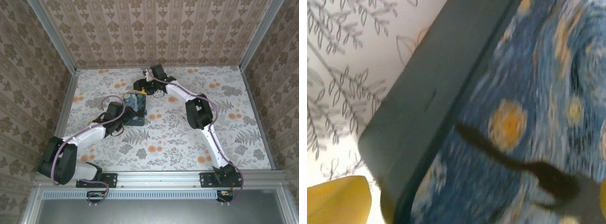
Looking down the gripper's axis, the fingertips are behind the printed lid near column 579, row 57 by 0.7 in.
I need to move sideways to line up with the printed lid near column 579, row 57, and the move is 1.1 in to the right.
